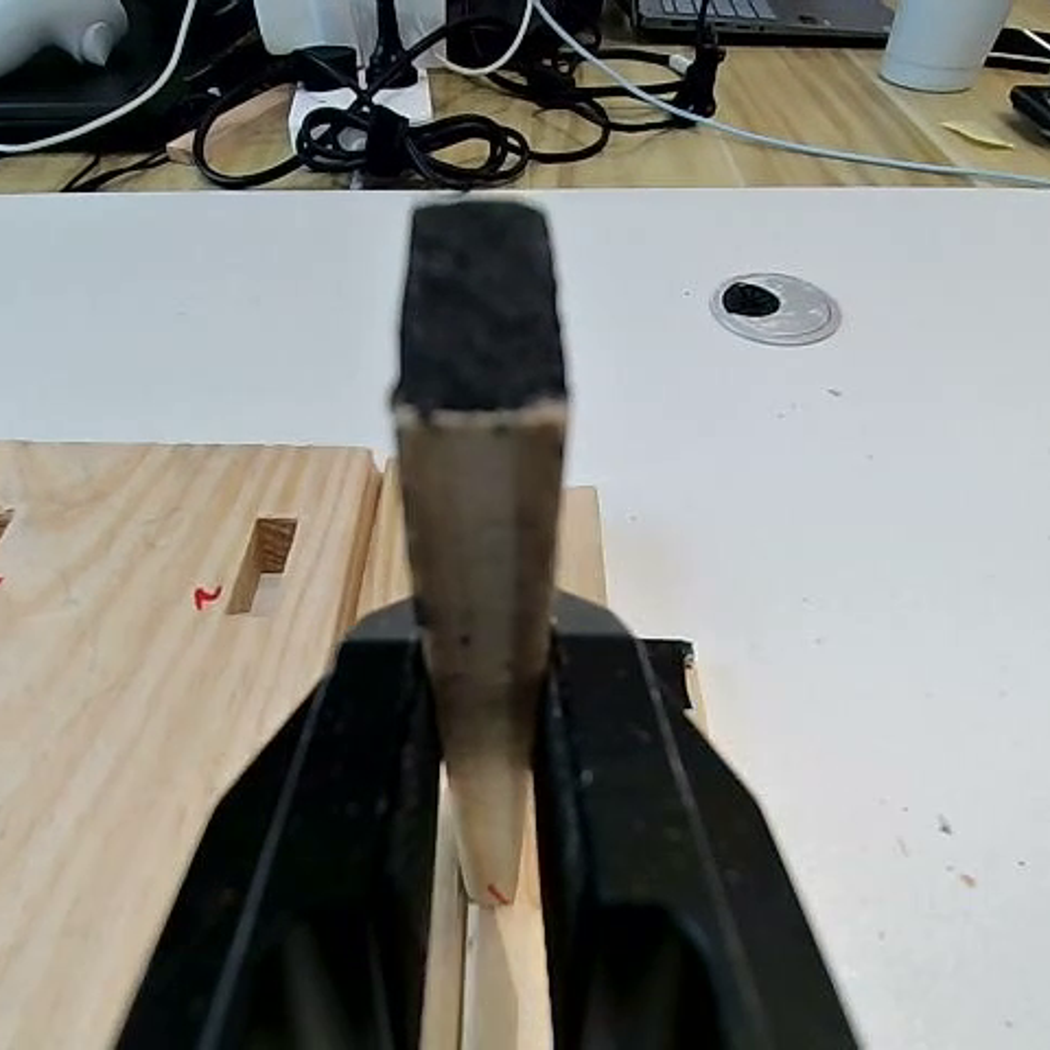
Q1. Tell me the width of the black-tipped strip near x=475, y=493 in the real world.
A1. 1.4 centimeters.

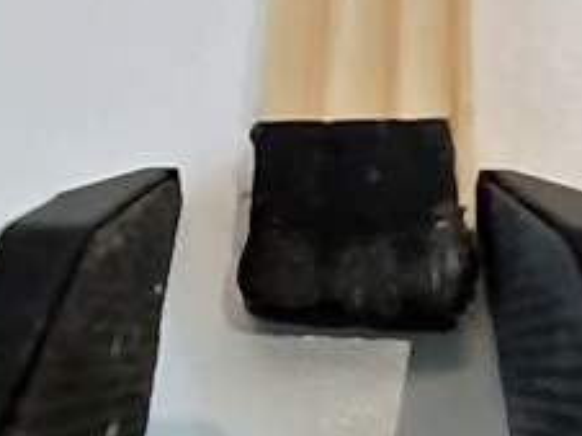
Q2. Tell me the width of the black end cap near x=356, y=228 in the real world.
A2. 2.6 centimeters.

